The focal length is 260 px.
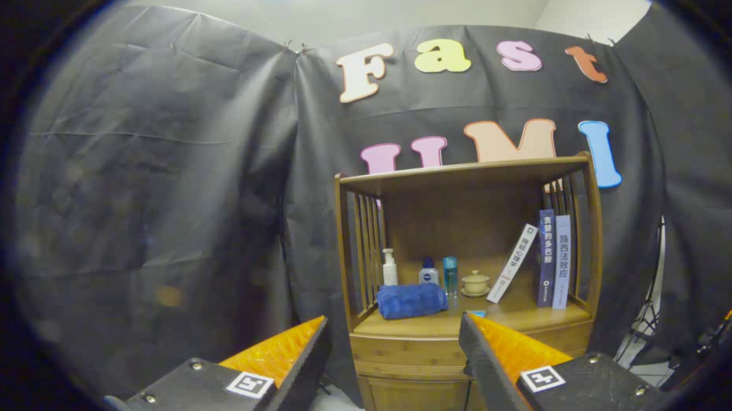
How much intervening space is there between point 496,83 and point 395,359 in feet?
3.854

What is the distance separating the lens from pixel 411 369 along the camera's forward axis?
1.483 feet

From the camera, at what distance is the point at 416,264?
0.830m

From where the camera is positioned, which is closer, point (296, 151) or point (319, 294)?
point (319, 294)

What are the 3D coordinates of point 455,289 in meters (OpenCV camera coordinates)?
(0.270, 0.294, 0.710)

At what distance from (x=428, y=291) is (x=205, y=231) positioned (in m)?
0.636

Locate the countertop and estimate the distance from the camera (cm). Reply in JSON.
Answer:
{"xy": [516, 313], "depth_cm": 48.5}

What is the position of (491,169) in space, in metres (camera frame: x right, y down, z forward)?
(0.260, -0.092, 0.487)

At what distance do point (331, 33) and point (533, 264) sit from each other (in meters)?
1.728

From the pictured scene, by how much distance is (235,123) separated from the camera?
0.763m

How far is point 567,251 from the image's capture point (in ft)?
1.442

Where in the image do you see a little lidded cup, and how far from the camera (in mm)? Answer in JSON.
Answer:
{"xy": [475, 283], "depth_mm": 663}

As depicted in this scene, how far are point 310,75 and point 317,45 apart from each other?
0.341m

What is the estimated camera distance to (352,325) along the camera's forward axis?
1.719 feet

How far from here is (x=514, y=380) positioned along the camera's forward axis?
0.061 meters

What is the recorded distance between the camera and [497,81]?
0.871 m

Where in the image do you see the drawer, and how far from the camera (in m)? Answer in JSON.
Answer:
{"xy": [410, 352], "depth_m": 0.458}

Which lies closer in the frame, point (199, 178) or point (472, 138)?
point (199, 178)

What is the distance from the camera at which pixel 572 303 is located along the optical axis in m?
0.434

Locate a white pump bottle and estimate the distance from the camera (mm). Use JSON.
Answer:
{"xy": [390, 268], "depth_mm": 766}

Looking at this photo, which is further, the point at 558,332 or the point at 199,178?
the point at 199,178

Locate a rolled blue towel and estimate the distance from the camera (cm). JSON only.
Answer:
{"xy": [412, 301], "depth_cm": 58.1}
